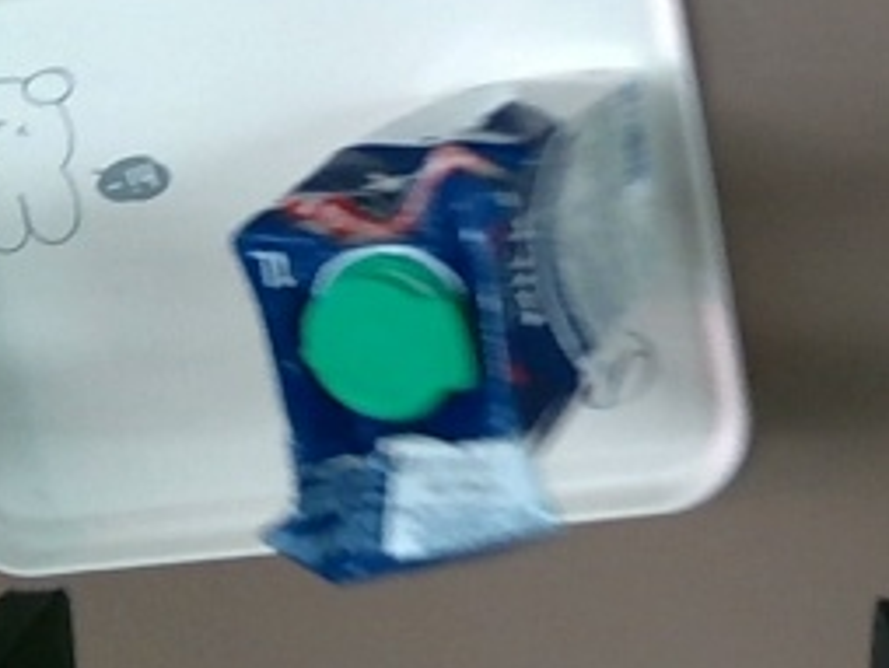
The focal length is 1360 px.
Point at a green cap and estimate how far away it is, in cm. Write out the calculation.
Pixel: (393, 354)
Edge pixels: (302, 335), (470, 335)
Size in the image = 470 - 302 = 168 px
True size ~ 3.5 cm
Depth = focal length * true size / size in the image = 1360 * 3.5 / 168 = 28.3 cm
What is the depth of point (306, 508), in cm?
28.9
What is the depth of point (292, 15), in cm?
46.7
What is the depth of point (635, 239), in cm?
45.5
